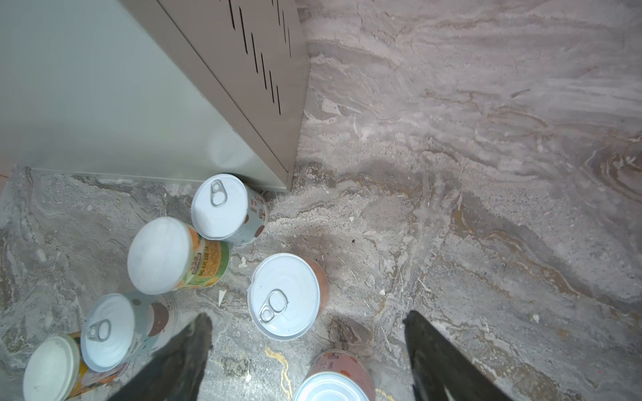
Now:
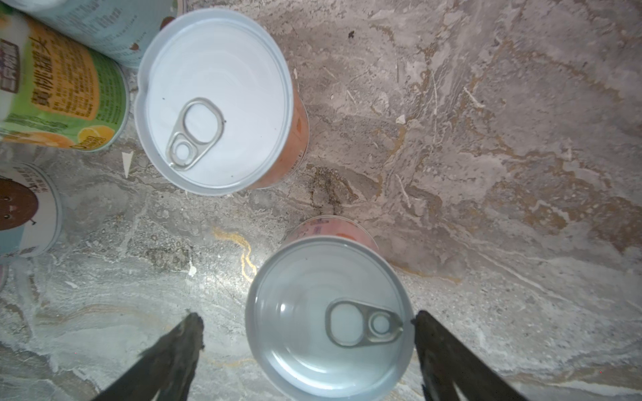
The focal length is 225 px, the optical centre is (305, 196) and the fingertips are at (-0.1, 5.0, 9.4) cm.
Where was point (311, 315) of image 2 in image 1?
out of view
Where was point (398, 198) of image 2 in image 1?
[382, 343]
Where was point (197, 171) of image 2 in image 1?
[272, 325]
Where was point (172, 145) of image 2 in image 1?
[261, 310]
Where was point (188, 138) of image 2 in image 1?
[270, 308]
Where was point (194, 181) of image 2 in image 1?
[269, 330]
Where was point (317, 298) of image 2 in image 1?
out of view
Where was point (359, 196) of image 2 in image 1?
[358, 339]
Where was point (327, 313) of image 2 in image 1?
out of view
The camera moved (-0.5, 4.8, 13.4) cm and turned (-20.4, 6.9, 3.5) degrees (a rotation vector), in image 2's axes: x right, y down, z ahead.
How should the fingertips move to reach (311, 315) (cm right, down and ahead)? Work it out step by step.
Match in image 1: out of view, so can't triangulate
Depth ≈ 10.2 cm
Right of the camera ≈ 0.3 cm
Down from the camera ≈ 5.1 cm
Offset = (right, down, depth) - fingertips = (0.3, 5.1, 10.2) - (-0.1, 5.0, 9.4) = (0.4, 0.1, 0.8) cm
Between the fingers? maybe
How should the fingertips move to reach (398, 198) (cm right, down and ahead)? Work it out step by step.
Match in image 1: (382, 343)
Lens distortion: small
With the camera's turn undone = (382, 343) rotated by (20.4, -6.9, -3.5) degrees = (349, 241)
Disparity in x = 349 - 398 = -49 px
Pixels from centre = 349 - 305 = 44 px
Depth = (focal length · move right - pixels from centre · move ahead) / disparity = (225 · (-0.5) - 44 · 13.4) / (-49) = (-112.5 - 589.6) / (-49) = -702.1 / (-49) = 14.3 cm
Right of the camera = (x - centre x) · depth / focal length = (398 - 305) · 14.3 / 225 = 5.9 cm
Down from the camera = (y - centre y) · depth / focal length = (198 - 196) · 14.3 / 225 = 0.1 cm
Offset = (right, down, depth) - fingertips = (5.9, 0.1, 14.3) - (-0.1, 5.0, 9.4) = (6.0, -4.9, 4.9) cm
Between the fingers? no
